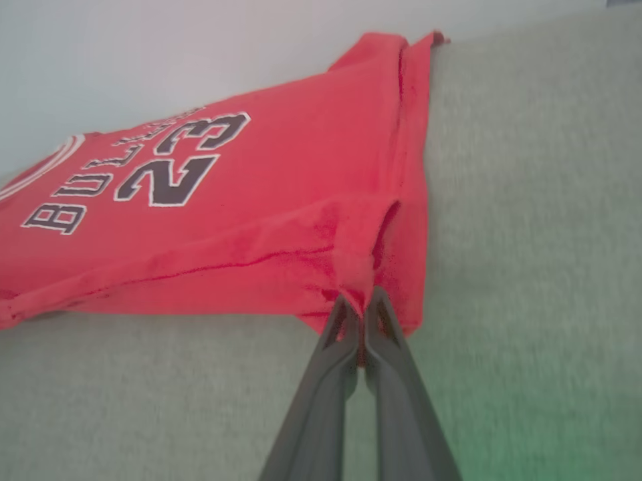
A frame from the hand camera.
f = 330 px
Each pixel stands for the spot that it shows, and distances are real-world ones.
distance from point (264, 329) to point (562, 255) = 5 inches
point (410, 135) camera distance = 7 inches
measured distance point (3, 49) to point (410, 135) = 22 inches
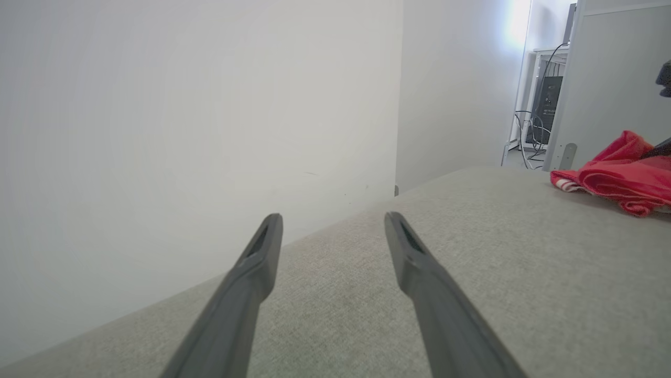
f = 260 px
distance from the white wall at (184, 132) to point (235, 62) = 4 inches
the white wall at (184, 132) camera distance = 12 inches
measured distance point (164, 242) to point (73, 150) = 6 inches
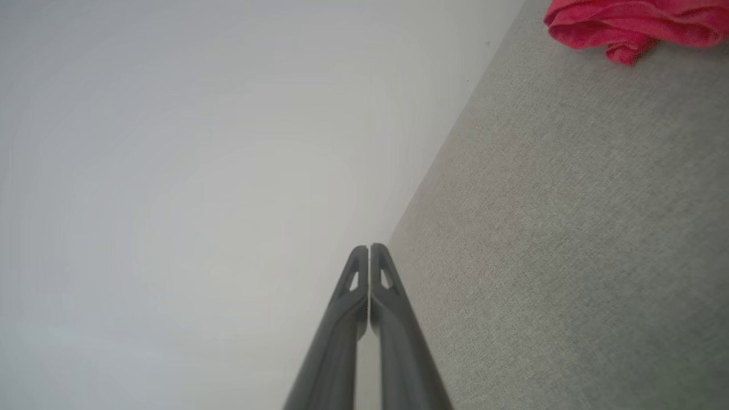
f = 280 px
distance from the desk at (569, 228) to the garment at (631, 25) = 5 inches
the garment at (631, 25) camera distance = 6 inches
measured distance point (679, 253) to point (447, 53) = 20 inches
